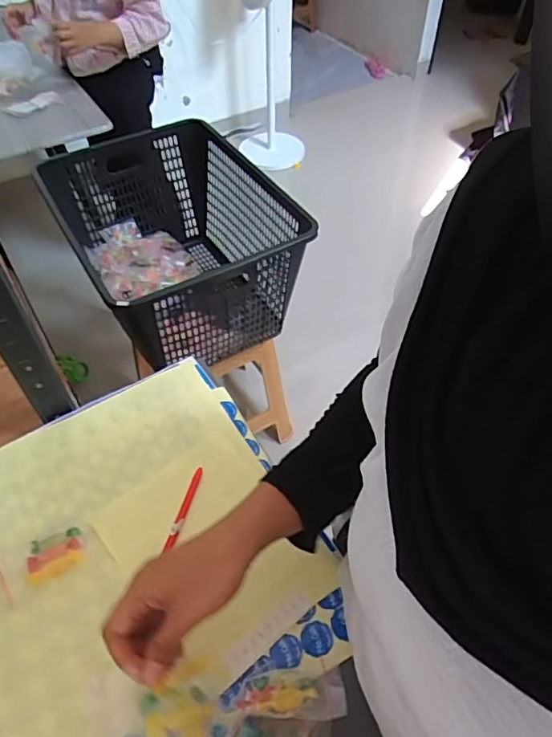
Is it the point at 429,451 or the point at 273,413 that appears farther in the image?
the point at 273,413

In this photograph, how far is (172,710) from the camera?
0.365 metres

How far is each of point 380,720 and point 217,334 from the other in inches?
31.47

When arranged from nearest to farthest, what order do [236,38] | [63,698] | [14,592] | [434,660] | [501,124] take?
1. [434,660]
2. [63,698]
3. [14,592]
4. [236,38]
5. [501,124]

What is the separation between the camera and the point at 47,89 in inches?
48.81

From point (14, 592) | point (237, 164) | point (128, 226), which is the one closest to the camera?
point (14, 592)

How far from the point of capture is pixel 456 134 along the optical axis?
2517 mm

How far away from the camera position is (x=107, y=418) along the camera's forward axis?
59.2 centimetres

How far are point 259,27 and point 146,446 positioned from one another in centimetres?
198.3

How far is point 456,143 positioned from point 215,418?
2.399 meters

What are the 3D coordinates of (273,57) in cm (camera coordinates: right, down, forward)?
(-0.8, -126.4, 214.8)

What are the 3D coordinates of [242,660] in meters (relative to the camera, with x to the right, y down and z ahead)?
(-0.029, 0.251, 0.455)

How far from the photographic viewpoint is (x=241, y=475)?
21.88 inches

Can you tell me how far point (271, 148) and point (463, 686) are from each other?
7.527ft

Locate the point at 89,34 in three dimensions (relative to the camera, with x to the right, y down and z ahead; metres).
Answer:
(-0.407, -0.730, 1.154)

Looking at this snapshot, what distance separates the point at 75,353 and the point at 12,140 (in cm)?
58.0

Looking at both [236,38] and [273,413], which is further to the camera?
[236,38]

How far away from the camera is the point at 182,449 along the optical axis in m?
0.574

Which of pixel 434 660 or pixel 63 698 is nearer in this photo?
pixel 434 660

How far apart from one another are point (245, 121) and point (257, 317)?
159.7 centimetres

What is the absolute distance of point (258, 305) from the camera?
1.053 meters

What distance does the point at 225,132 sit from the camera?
7.530 feet

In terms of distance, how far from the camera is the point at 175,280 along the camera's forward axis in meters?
1.235
